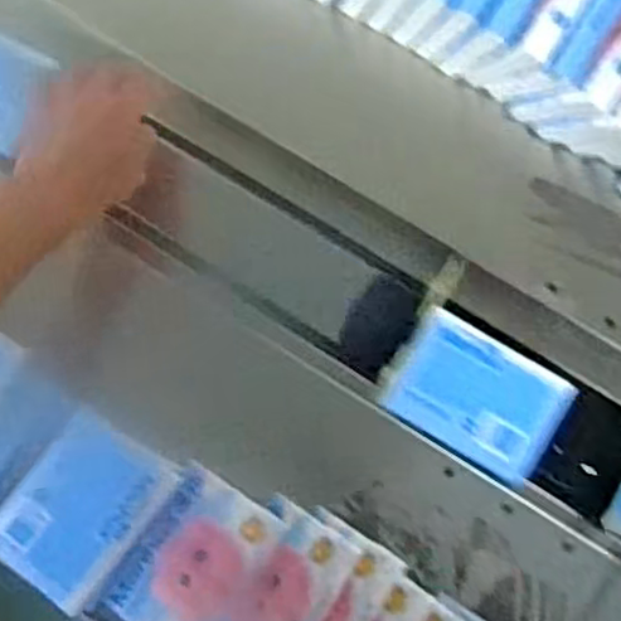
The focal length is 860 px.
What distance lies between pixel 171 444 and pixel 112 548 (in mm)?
180

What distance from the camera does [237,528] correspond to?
581 mm

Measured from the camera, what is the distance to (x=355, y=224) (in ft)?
2.304

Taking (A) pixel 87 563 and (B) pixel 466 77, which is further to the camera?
(B) pixel 466 77

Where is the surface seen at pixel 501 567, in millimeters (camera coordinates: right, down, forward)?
(135, 183, 618)

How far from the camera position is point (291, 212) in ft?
2.346

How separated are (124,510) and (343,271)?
0.853 ft

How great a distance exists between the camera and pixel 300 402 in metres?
0.720

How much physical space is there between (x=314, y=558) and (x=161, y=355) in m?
0.274

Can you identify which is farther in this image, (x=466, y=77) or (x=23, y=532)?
(x=466, y=77)

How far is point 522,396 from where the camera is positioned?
64.5cm

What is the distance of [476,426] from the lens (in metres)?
0.645

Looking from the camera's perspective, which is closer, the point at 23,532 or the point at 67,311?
the point at 23,532

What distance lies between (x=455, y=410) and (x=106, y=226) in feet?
1.124

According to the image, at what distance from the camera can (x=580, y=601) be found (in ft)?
2.046

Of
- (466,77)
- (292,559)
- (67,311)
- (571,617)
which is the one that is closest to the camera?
(292,559)

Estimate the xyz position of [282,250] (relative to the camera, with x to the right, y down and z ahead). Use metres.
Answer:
(-0.024, -0.050, 0.724)

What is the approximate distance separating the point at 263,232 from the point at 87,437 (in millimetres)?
238

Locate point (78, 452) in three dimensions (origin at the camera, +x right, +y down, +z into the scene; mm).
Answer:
(-163, 100, 594)

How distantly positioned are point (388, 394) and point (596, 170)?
0.811 ft

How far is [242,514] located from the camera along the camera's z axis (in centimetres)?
58.6

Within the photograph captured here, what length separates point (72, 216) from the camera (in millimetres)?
555

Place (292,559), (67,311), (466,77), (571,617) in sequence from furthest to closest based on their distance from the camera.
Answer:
(67,311)
(466,77)
(571,617)
(292,559)
